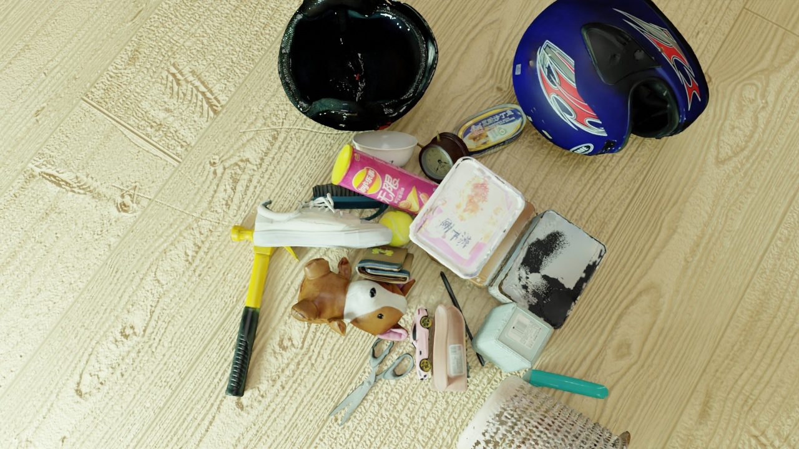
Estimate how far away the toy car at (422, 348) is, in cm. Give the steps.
Edge pixels: (422, 307), (420, 379)
True span across the line of sight ≈ 12.4 cm
Apparent span = √((422 − 420)² + (379 − 307)²) = 72 px
Focal length ≈ 570 px
Depth = focal length × true span ÷ apparent span = 570 × 12.4 ÷ 72 = 98.2 cm
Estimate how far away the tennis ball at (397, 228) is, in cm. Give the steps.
Edge pixels: (395, 210), (395, 246)
True span across the line of sight ≈ 6.6 cm
Apparent span = 246 − 210 = 36 px
Depth = focal length × true span ÷ apparent span = 570 × 6.6 ÷ 36 = 104.5 cm
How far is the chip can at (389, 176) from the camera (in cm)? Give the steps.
Edge pixels: (335, 160), (427, 201)
True span across the line of sight ≈ 17.4 cm
Apparent span = √((427 − 335)² + (201 − 160)²) = 101 px
Depth = focal length × true span ÷ apparent span = 570 × 17.4 ÷ 101 = 98.2 cm
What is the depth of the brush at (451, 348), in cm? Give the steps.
Edge pixels: (449, 304), (449, 391)
True span across the line of sight ≈ 14.7 cm
Apparent span = 391 − 304 = 87 px
Depth = focal length × true span ÷ apparent span = 570 × 14.7 ÷ 87 = 96.3 cm
